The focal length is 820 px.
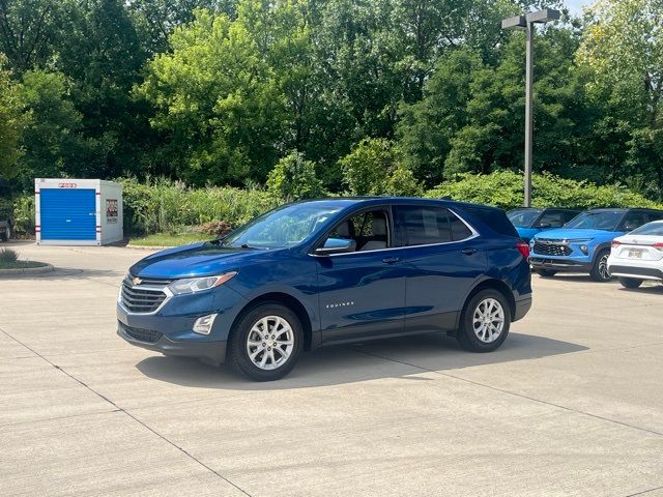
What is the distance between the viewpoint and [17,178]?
41031mm

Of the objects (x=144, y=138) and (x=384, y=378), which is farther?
(x=144, y=138)

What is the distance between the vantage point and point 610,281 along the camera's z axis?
19.6 metres

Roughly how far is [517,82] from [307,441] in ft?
125

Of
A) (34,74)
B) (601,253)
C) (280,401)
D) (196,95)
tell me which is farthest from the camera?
(196,95)

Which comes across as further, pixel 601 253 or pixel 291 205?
pixel 601 253

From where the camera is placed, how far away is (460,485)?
510 cm

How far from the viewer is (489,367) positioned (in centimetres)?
880

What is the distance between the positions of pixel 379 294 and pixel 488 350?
6.07ft

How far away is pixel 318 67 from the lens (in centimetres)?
5291

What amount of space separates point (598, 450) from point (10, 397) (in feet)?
16.1

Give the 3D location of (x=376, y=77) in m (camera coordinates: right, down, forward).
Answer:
(2.83, -10.78, 51.41)

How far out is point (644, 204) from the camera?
109ft

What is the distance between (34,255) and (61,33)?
27.0m

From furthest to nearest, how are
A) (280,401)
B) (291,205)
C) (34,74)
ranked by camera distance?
(34,74)
(291,205)
(280,401)

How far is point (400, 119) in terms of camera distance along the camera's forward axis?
5131cm

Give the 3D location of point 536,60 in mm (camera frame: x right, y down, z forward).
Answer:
(10522, -9670, 42031)

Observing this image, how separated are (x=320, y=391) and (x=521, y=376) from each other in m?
2.20

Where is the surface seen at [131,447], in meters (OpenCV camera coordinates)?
(-1.41, 1.41, 5.77)

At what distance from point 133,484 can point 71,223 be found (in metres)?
28.1

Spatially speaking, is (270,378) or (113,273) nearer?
(270,378)

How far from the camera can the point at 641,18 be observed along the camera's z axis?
1800 inches

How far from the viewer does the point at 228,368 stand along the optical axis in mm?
8250
